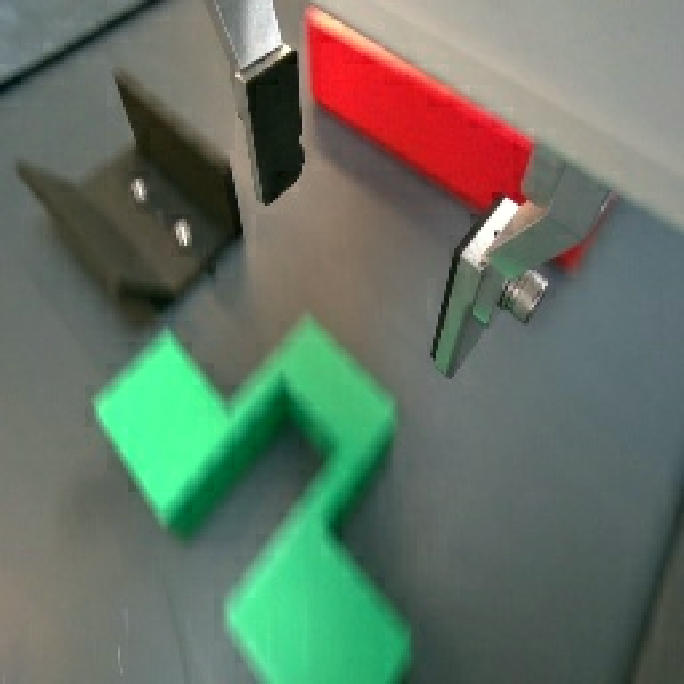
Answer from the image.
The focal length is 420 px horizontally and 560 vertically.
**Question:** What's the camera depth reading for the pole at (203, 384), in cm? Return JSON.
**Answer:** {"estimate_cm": null}

